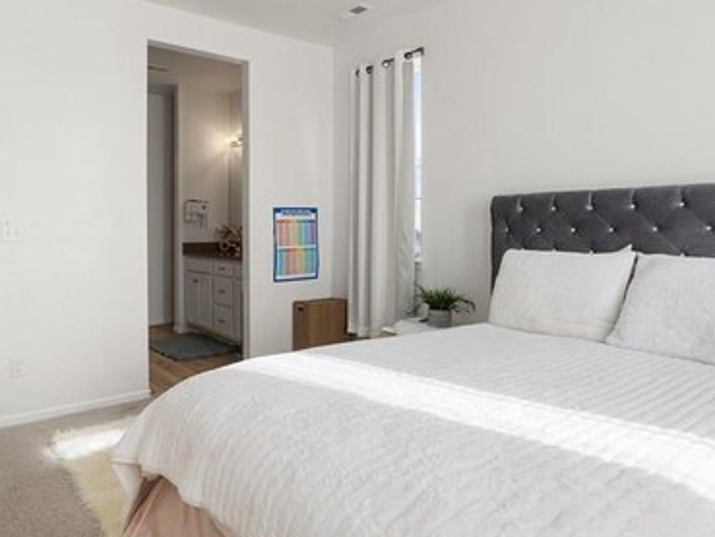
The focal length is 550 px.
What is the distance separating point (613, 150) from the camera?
279cm

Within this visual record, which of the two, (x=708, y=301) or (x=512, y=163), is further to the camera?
(x=512, y=163)

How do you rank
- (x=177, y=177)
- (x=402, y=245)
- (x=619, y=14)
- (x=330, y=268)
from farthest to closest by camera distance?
1. (x=177, y=177)
2. (x=330, y=268)
3. (x=402, y=245)
4. (x=619, y=14)

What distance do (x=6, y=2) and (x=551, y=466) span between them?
355 cm

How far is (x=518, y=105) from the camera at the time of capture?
3.17m

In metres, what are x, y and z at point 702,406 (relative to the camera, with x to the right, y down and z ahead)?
(0.93, 0.37, 1.57)

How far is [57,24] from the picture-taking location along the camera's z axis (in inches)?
125

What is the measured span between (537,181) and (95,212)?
268cm

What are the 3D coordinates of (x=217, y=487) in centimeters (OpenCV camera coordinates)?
(-33, 51, 134)

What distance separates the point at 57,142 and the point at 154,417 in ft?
7.35

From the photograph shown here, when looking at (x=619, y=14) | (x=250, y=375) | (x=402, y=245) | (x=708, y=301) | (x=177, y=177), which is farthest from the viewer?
(x=177, y=177)

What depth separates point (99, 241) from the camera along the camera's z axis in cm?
345

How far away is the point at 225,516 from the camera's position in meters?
1.29

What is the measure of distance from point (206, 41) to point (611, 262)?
3.00 meters

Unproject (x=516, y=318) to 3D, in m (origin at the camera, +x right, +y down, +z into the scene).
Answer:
(0.74, 0.23, 2.66)

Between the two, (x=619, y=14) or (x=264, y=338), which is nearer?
(x=619, y=14)

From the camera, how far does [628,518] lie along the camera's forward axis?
3.17 ft

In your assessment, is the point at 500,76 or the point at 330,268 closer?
the point at 500,76

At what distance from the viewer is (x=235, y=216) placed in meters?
6.31

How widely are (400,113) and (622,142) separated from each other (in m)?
1.56

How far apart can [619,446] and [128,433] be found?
1.44m

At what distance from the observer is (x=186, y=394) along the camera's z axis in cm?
169

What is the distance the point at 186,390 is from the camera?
1.72m
